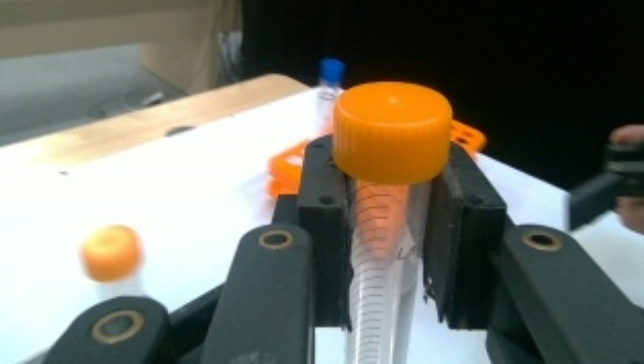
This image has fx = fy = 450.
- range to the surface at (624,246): 43.8 centimeters
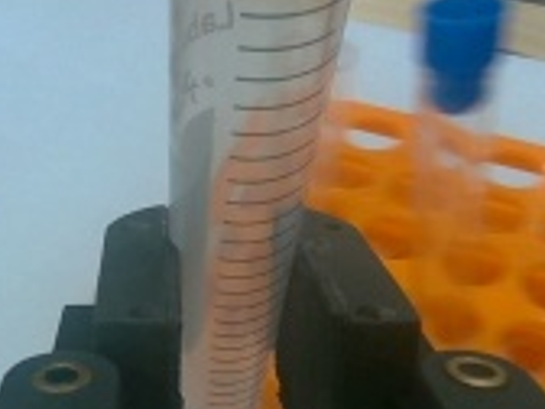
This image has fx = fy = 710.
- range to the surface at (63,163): 31.3 centimeters
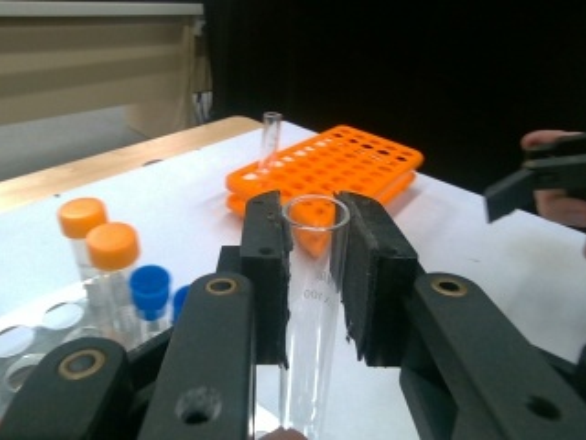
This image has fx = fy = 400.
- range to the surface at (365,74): 122.1 centimeters
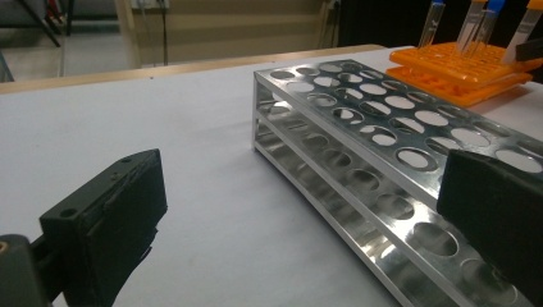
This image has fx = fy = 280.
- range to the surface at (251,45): 169.1 centimeters
